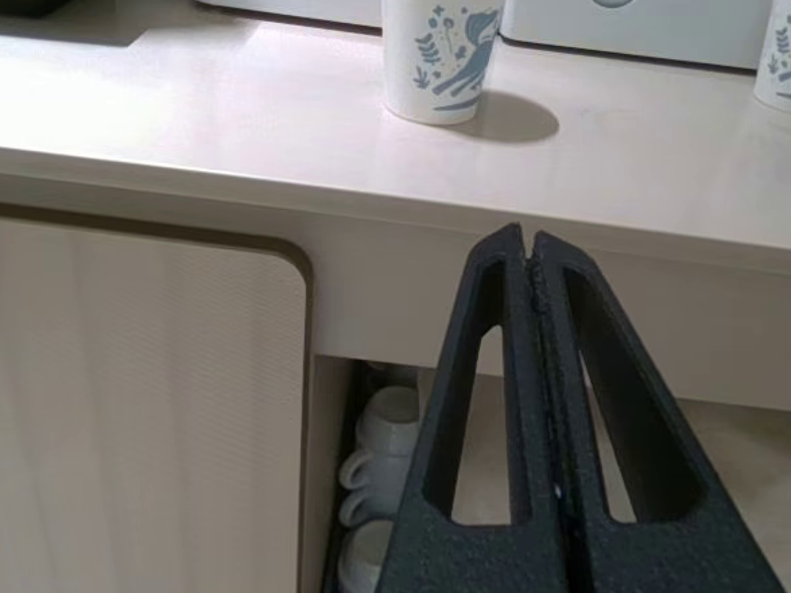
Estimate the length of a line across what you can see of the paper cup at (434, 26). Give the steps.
True size ≈ 6.0 cm
Opposite edges: (382, 26), (497, 26)
Size in the image = 497 - 382 = 115 px
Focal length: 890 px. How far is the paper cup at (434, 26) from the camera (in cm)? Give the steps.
Depth = focal length · true size / size in the image = 890 · 6.0 / 115 = 46.4 cm
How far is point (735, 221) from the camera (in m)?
0.438
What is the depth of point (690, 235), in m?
0.421
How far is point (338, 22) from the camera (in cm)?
60.3
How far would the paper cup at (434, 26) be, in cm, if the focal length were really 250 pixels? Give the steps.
Depth = focal length · true size / size in the image = 250 · 6.0 / 115 = 13.0 cm
